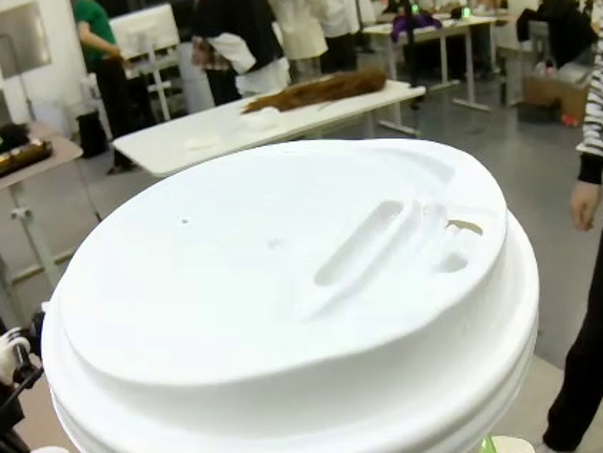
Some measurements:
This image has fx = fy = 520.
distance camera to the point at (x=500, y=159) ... 356.8 centimetres.
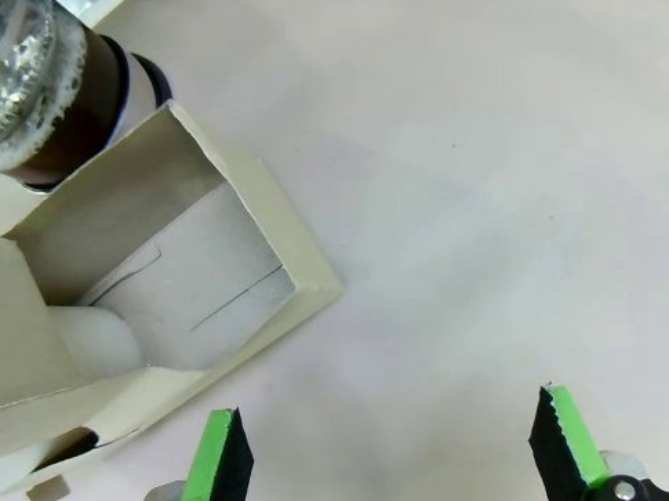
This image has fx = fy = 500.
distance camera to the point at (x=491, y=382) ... 22.1 centimetres.
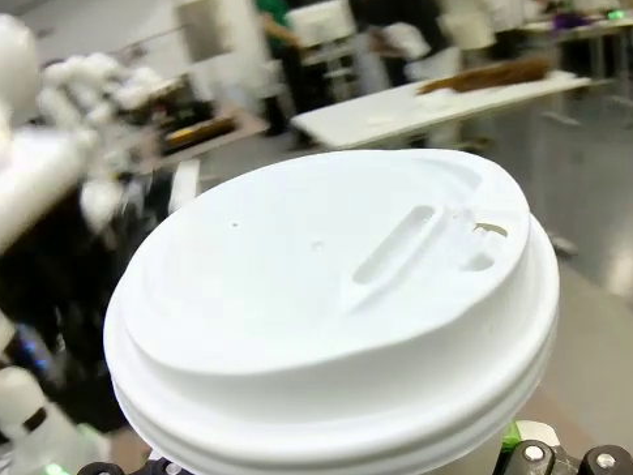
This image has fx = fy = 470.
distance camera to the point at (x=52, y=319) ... 23.8 centimetres.
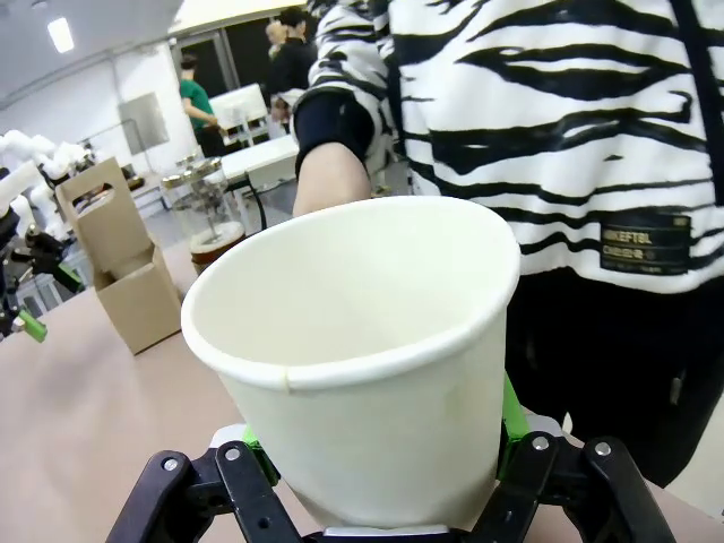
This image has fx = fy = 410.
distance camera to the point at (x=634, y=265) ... 23.6 centimetres.
